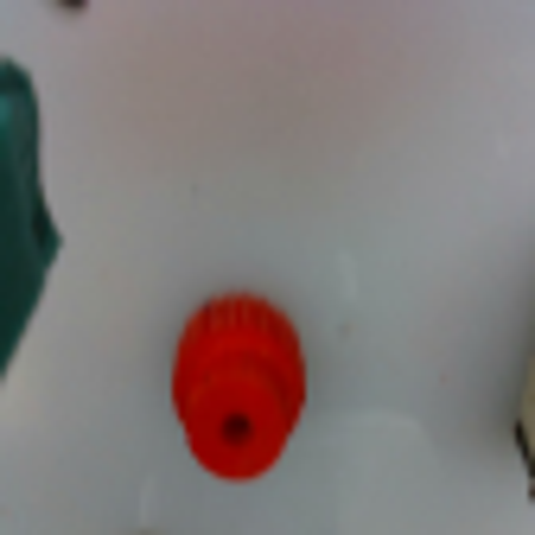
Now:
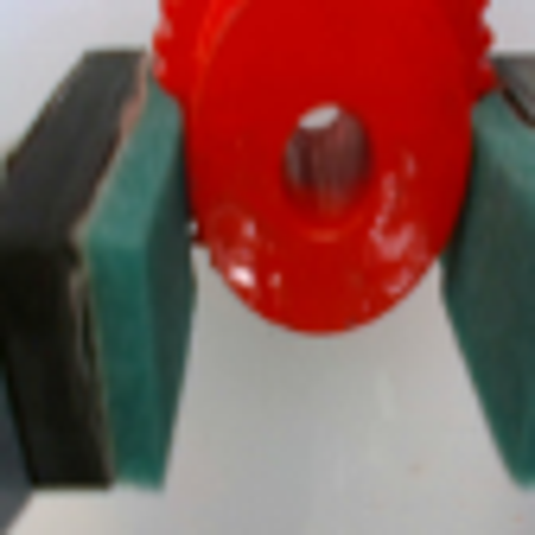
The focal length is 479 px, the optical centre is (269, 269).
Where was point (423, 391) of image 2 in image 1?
[388, 455]
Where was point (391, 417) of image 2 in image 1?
[351, 474]
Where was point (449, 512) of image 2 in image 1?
out of view
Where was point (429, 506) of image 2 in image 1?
out of view
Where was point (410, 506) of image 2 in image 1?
out of view
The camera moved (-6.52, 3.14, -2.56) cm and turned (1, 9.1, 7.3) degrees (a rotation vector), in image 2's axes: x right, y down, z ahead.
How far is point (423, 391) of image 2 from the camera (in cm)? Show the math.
Match in image 1: (388, 455)
Lens distortion: too large to triangulate
Depth by eye: about 32.8 cm
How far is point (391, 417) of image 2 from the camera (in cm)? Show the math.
Match in image 1: (351, 474)
Lens distortion: too large to triangulate
Depth by eye: about 33.6 cm
